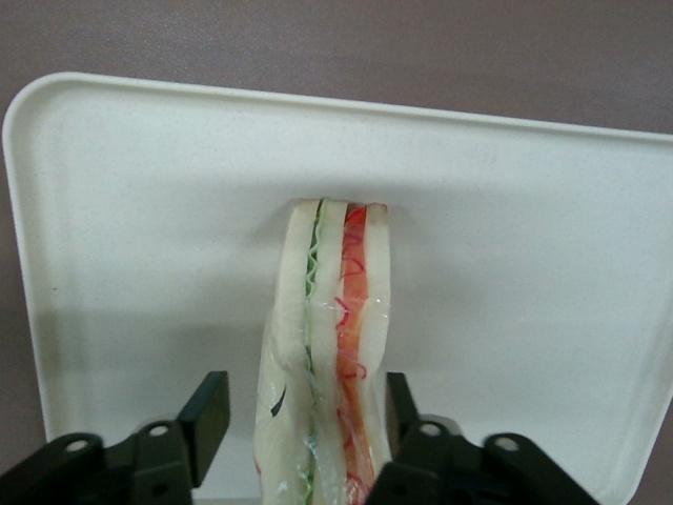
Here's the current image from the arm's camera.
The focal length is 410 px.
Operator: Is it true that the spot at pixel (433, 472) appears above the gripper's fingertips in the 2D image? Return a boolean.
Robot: False.
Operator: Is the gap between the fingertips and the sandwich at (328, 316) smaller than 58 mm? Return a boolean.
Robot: true
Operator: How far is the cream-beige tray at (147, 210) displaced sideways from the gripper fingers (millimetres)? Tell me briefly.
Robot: From here, 83 mm left.
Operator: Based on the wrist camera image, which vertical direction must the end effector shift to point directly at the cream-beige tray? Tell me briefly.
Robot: Needs to go up.
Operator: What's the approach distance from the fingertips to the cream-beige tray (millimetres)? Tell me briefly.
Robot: Something like 52 mm.
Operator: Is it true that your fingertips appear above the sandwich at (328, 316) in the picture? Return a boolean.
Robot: False.
